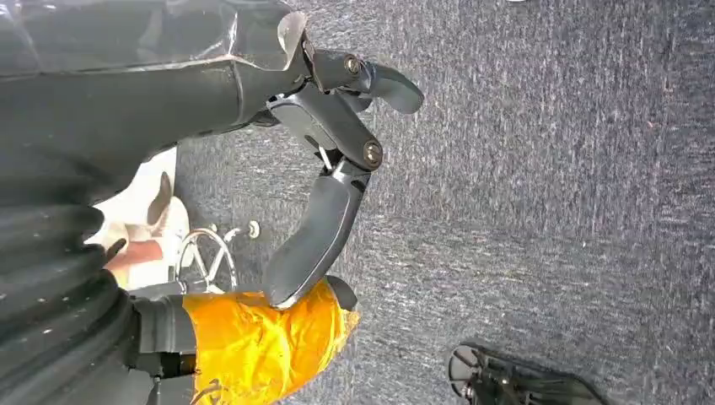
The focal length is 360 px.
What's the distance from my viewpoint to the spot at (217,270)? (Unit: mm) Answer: Around 987 millimeters.
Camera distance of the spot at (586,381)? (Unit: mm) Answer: The spot at (586,381) sits about 518 millimeters away.
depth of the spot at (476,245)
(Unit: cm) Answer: 61.1 centimeters or so.
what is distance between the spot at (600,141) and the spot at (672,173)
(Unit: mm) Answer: They're about 93 millimeters apart.
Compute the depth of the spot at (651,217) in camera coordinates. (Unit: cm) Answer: Maybe 47.7 centimeters.
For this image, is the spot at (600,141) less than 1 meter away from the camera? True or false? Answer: true
